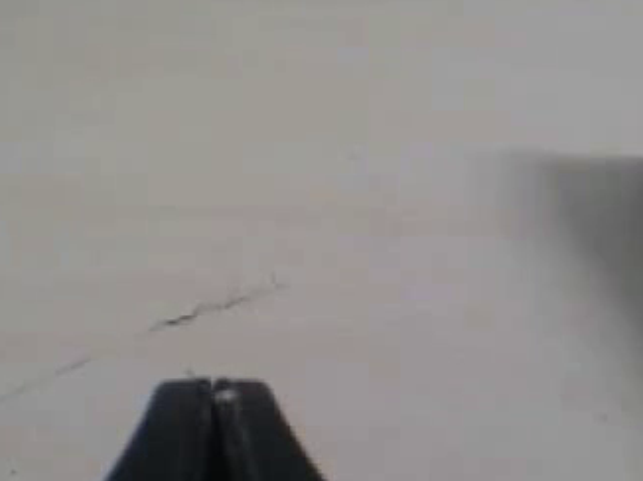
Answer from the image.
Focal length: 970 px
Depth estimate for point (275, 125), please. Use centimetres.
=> 50.1 cm
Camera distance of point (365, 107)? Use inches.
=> 20.8 in
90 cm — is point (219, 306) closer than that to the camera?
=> yes
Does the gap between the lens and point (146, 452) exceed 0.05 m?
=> yes
